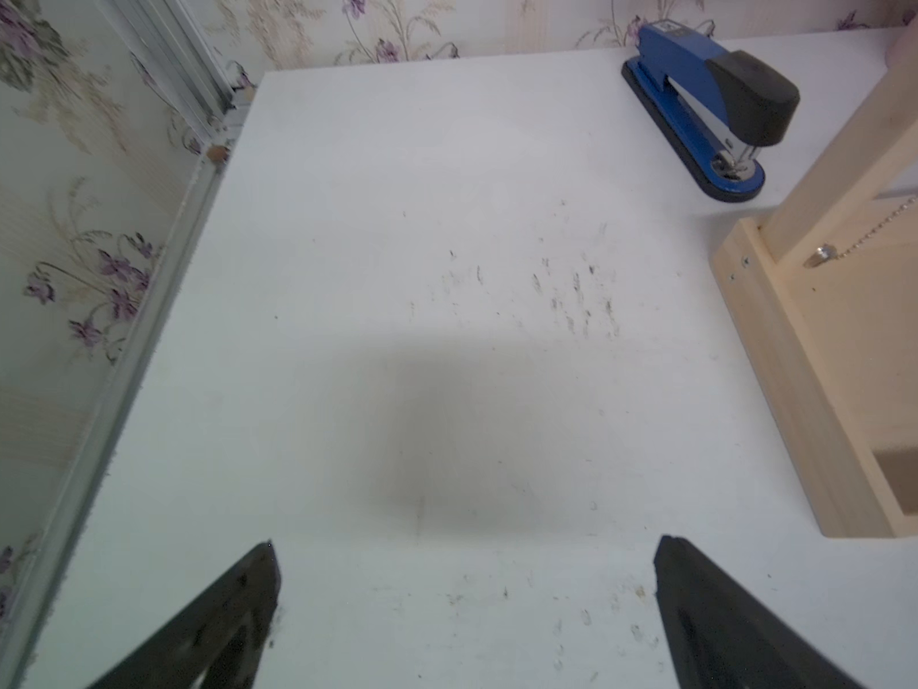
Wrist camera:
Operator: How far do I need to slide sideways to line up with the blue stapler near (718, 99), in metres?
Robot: Measured left/right from the fingertips, the blue stapler near (718, 99) sits 0.157m right.
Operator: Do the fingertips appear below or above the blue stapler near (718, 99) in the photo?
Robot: In the photo, the fingertips are below the blue stapler near (718, 99).
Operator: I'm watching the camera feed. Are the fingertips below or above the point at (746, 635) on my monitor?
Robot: The fingertips appear above the point at (746, 635) in the picture.
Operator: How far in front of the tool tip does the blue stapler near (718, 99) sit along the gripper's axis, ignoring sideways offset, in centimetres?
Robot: The remaining forward travel before the fingers are even with the blue stapler near (718, 99) is 22.1cm.
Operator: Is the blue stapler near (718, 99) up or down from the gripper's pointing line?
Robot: In the gripper's frame, the vertical direction toward the blue stapler near (718, 99) is up.
